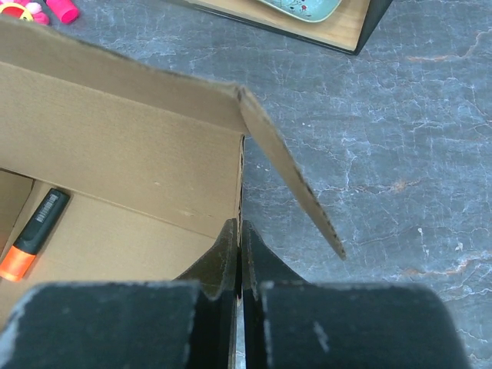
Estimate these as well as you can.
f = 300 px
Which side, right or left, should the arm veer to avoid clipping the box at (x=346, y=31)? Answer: Left.
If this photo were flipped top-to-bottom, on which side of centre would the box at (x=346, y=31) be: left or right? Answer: Right.
